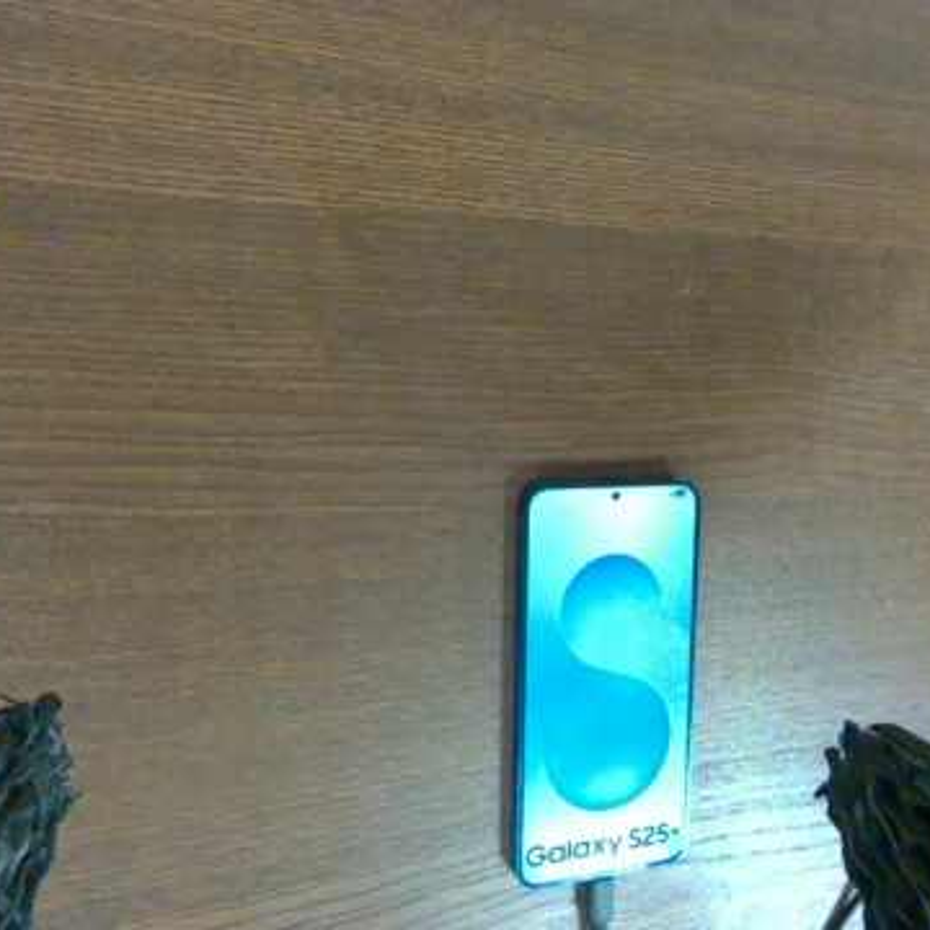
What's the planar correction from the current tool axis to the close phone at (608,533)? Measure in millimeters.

Right by 55 millimeters / down by 91 millimeters

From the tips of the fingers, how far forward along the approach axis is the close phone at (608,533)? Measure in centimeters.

~20.6 centimeters

